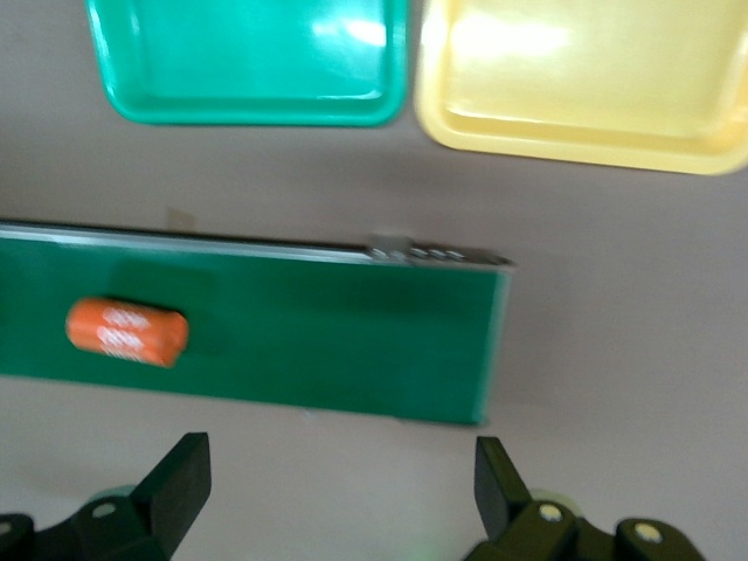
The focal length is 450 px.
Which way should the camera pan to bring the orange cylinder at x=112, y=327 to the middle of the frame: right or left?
Left
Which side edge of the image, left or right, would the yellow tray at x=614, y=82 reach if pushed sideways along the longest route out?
Left
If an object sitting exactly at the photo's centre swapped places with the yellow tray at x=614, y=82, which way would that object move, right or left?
Right
